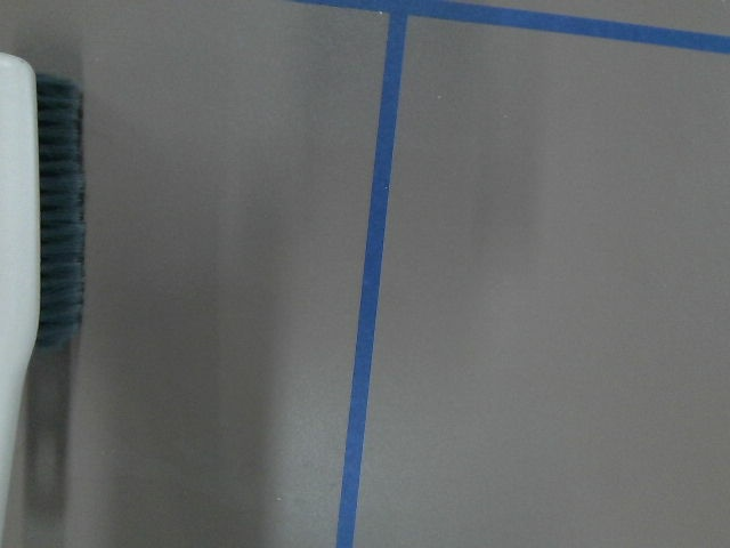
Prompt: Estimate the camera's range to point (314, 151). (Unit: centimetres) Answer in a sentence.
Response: The distance between the camera and point (314, 151) comes out to 30.5 cm.

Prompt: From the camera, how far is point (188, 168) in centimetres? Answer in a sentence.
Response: The estimated depth of point (188, 168) from the camera is 30.3 cm.

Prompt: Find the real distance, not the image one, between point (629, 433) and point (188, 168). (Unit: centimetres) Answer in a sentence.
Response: The estimated distance from point (188, 168) to point (629, 433) is 30.7 cm.

